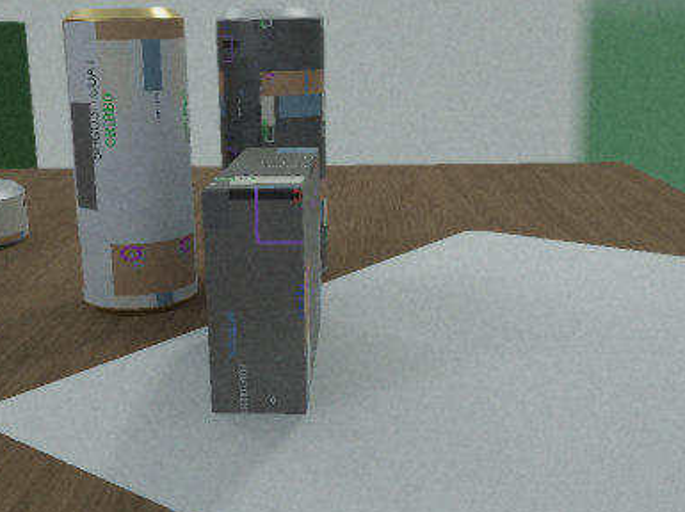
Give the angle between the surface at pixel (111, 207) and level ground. 90 deg.
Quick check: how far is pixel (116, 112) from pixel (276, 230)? 13 cm.
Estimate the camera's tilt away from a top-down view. 76 deg.
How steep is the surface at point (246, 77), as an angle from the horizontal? 90 deg.
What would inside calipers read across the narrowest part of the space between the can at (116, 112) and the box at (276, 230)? 3 cm.
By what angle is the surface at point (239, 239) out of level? 90 deg.
